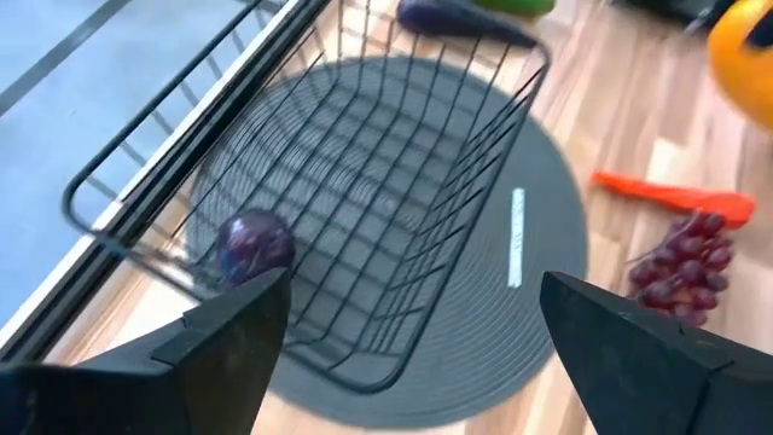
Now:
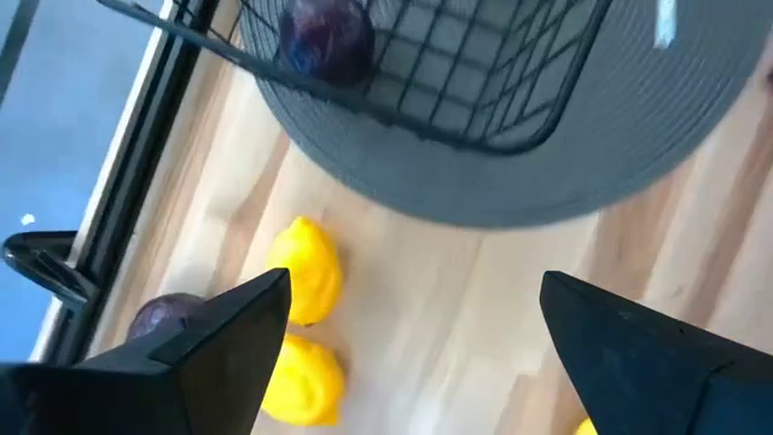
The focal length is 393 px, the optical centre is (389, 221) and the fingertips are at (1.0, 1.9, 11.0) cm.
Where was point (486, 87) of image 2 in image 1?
[380, 302]
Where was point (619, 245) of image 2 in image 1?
out of view
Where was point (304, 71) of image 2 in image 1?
[230, 275]
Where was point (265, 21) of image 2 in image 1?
[210, 221]
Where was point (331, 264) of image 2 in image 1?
out of view
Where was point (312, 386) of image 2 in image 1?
out of view
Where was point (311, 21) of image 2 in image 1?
[242, 240]
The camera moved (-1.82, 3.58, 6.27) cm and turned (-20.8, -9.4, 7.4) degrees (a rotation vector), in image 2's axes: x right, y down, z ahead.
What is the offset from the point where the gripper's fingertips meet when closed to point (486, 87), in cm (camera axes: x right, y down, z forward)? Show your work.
In image 1: (380, 302)
Lens distortion: small
With the camera's turn undone = (380, 302) rotated by (20.8, 9.4, -7.4) degrees = (446, 154)
Shift in y = 154 - 87 = 67 px
Pixels from centre = 154 - 221 = -67 px
Depth = (focal length * move down - pixels from centre * move ahead) / shift = (393 * 3.58 - (-67) * 6.27) / 67 = (1406.94 - (-420.09)) / 67 = 1827.03 / 67 = 27.3 cm
Right of the camera = (x - centre x) * depth / focal length = (486 - 389) * 27.3 / 393 = 6.7 cm
Down from the camera = (y - centre y) * depth / focal length = (87 - 221) * 27.3 / 393 = -9.3 cm
Offset = (right, down, depth) - fingertips = (6.7, -9.3, 27.3) - (1.0, 1.9, 11.0) = (5.7, -11.2, 16.3) cm
Between the fingers? no
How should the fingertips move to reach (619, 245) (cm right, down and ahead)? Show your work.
In image 1: out of view, so can't triangulate
Depth by eye: about 26.0 cm
Right of the camera: about 15.4 cm
Down from the camera: about 1.7 cm
Offset = (right, down, depth) - fingertips = (15.4, 1.7, 26.0) - (1.0, 1.9, 11.0) = (14.4, -0.2, 15.0) cm
Between the fingers? no
